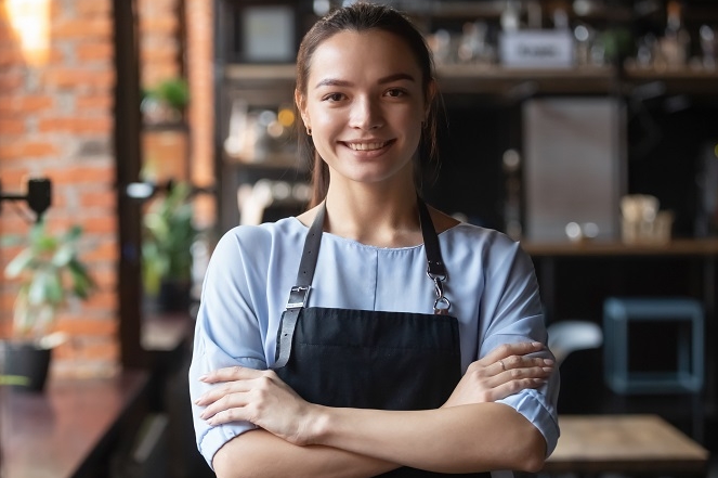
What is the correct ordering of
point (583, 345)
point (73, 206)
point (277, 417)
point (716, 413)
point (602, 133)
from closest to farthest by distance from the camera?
1. point (277, 417)
2. point (73, 206)
3. point (583, 345)
4. point (716, 413)
5. point (602, 133)

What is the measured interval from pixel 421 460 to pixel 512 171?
580cm

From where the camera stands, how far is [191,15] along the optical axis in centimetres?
731

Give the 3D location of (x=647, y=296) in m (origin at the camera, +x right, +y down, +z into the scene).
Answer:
(1.66, 0.33, 5.95)

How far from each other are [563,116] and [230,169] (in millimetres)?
2201

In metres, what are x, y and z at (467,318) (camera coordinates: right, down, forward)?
(0.15, 0.11, 1.44)

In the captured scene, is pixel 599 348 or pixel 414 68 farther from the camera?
pixel 599 348

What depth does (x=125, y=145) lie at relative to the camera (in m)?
3.83

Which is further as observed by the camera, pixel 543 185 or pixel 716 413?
pixel 543 185

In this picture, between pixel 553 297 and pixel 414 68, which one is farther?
pixel 553 297

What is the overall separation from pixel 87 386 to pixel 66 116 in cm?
94

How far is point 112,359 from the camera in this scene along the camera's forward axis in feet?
11.8

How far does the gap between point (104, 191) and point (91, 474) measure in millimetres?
1053

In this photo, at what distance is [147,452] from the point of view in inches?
139

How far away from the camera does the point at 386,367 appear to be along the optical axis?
1.41 meters

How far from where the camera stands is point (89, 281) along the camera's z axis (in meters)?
3.34

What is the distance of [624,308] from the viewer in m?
5.51

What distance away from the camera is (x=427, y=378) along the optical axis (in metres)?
1.42

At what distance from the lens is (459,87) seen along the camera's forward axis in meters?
6.72

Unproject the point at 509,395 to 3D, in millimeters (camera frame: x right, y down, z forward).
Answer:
(201, 209, 1376)

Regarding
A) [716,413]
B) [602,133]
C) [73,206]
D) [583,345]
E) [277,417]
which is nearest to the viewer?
[277,417]

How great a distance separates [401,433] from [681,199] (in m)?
6.42

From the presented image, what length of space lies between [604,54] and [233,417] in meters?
5.57
